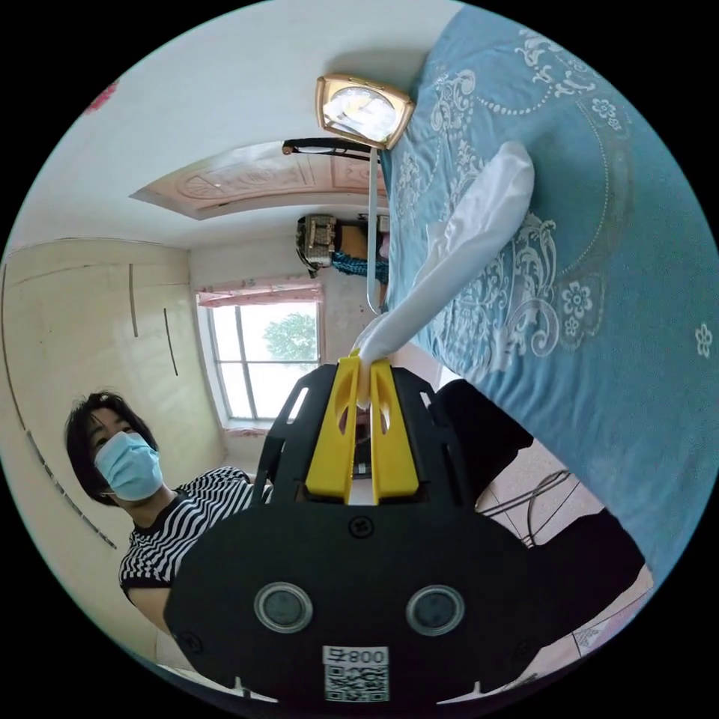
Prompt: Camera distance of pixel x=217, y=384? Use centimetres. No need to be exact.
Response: 432

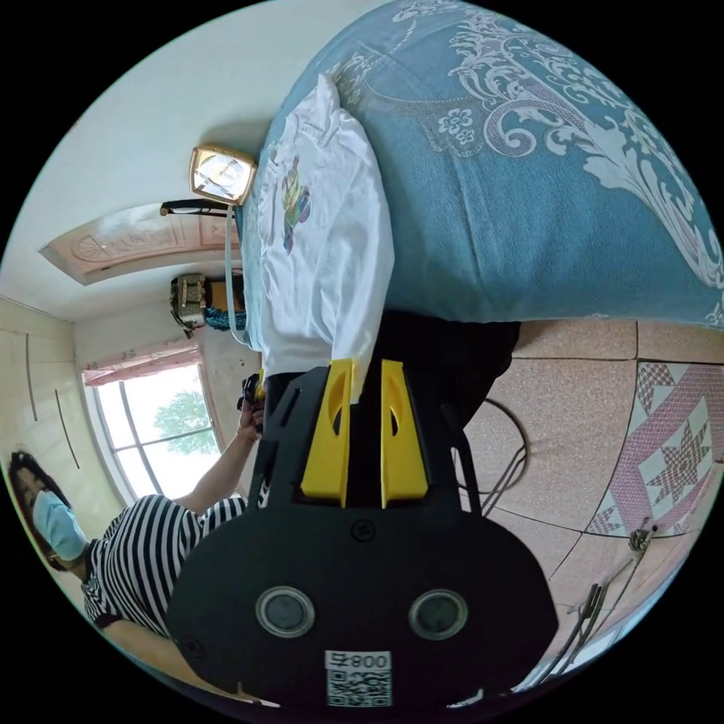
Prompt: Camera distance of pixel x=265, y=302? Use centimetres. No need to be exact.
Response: 74

